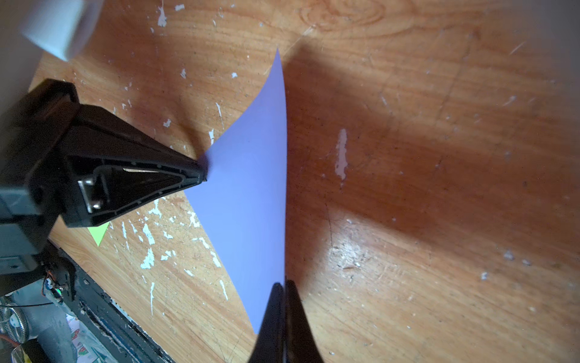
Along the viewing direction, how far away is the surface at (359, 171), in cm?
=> 12.2cm
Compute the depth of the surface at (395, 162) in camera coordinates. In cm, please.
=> 11.3cm
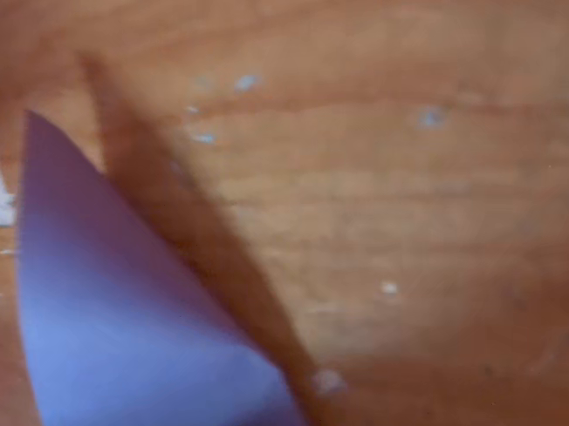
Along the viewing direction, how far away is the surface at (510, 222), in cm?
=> 6.8cm
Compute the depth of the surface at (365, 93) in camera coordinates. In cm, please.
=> 7.4cm
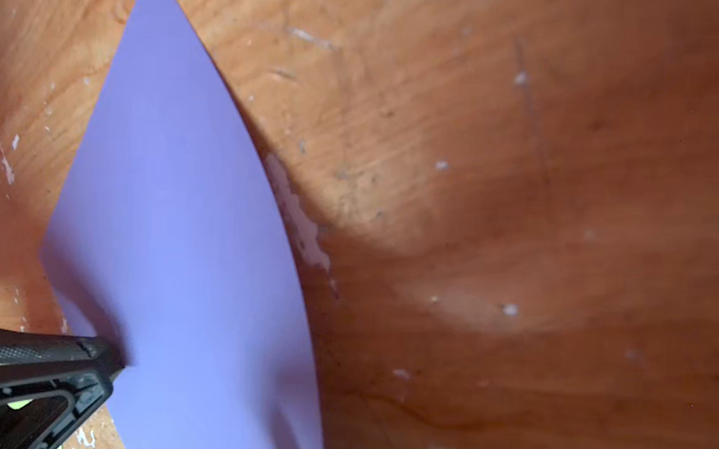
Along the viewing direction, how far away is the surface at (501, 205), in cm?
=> 7.7cm
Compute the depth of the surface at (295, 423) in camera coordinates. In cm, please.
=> 10.6cm
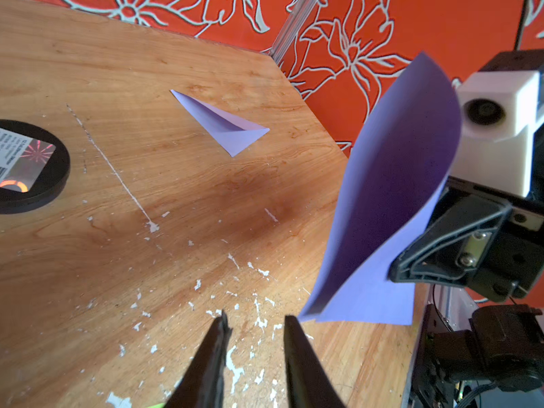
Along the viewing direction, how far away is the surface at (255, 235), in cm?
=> 32.5cm
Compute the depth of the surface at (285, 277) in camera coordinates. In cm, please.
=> 31.9cm
